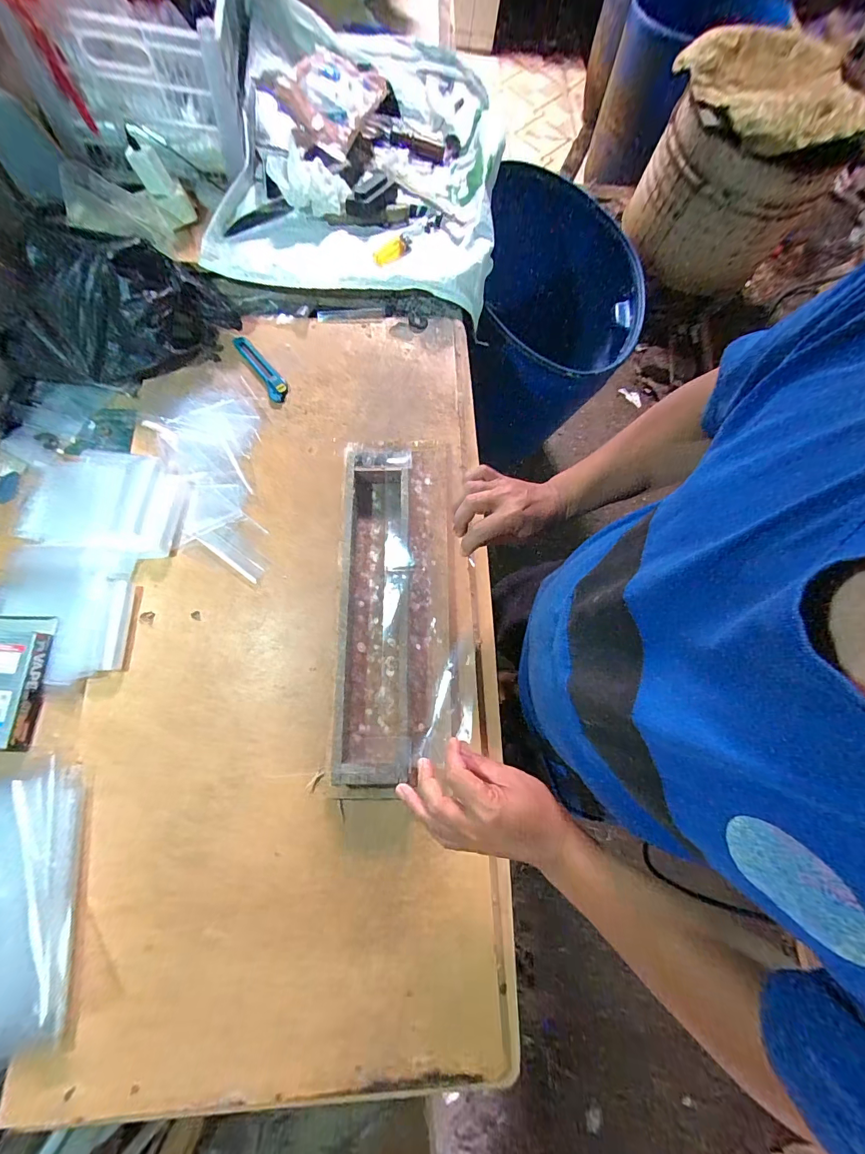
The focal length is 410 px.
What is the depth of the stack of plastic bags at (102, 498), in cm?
58.1
